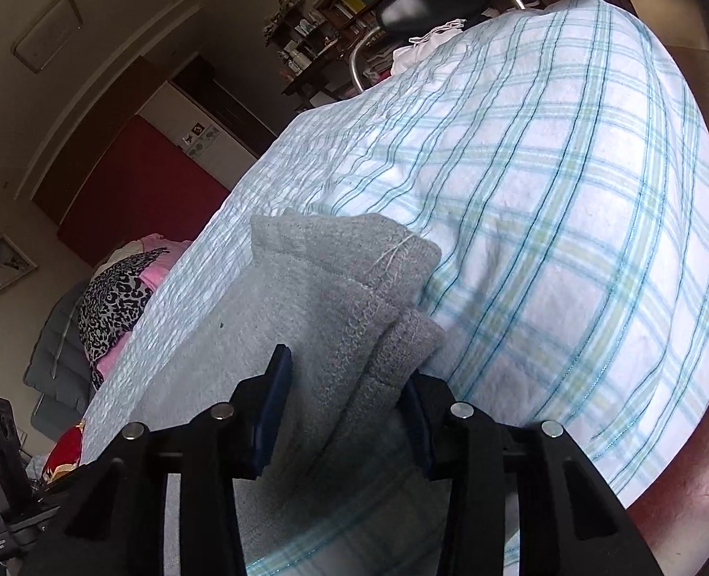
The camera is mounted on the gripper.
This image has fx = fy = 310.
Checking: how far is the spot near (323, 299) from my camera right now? 5.1 in
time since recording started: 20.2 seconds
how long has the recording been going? it's been going for 20.2 seconds.
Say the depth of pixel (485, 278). 4.1 in
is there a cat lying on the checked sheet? no, there's no cat on the sheet.
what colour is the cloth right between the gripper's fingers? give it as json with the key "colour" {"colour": "grey"}
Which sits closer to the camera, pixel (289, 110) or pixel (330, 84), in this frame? Pixel (330, 84)
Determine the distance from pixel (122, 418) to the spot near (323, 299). 24.2 in
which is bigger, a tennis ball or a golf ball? a tennis ball is bigger than a golf ball.
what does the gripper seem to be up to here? it seems to be handling or folding a piece of clothing on a bed.
